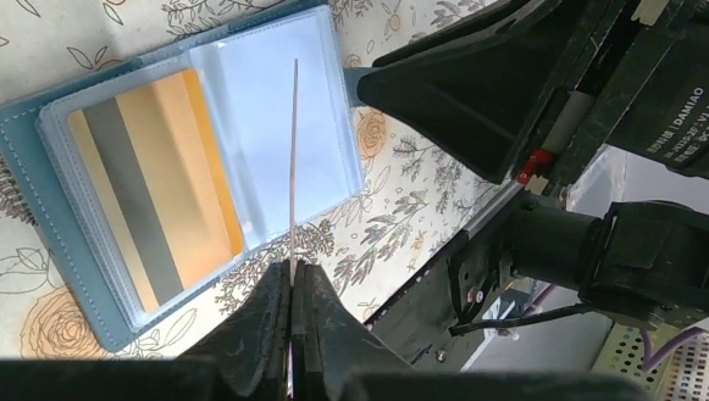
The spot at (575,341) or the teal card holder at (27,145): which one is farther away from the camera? The spot at (575,341).
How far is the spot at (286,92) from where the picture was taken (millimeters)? ~234 millimeters.
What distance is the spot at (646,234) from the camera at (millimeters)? ~382 millimeters.
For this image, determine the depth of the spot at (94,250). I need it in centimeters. ~18.3 centimeters.
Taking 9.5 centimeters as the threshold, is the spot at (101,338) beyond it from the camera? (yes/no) Yes.
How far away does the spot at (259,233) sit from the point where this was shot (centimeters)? ~24.4 centimeters.
